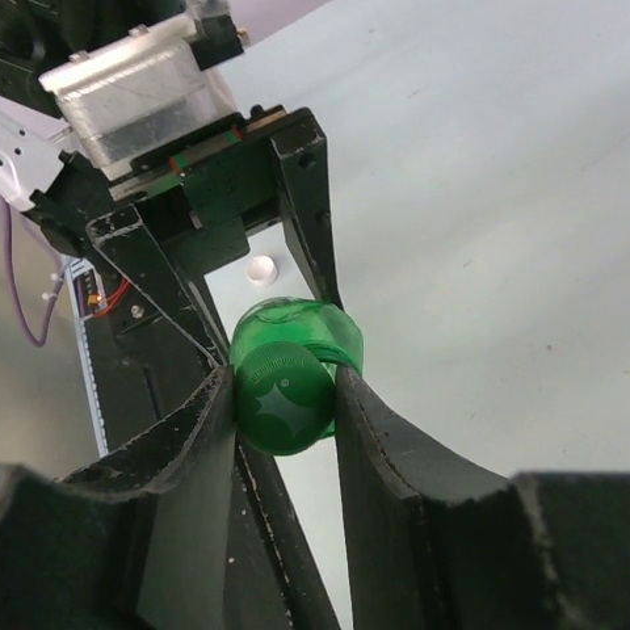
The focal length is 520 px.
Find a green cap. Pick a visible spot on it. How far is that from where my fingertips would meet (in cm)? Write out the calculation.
Where the fingertips would meet: pixel (286, 376), depth ≈ 14.9 cm
Green cap: pixel (282, 386), depth ≈ 13.5 cm
Forward = object depth − fingertip depth = 13.5 − 14.9 = -1.4 cm
Right of the fingertips ≈ -0.1 cm
Down from the fingertips ≈ 0.1 cm
Straight-line distance = √(forward² + right² + down²) = √((-1.4)² + (-0.1)² + 0.1²) = 1.4 cm
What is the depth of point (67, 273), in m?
0.632
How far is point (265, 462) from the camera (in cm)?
45.2
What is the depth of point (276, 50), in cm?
70.6
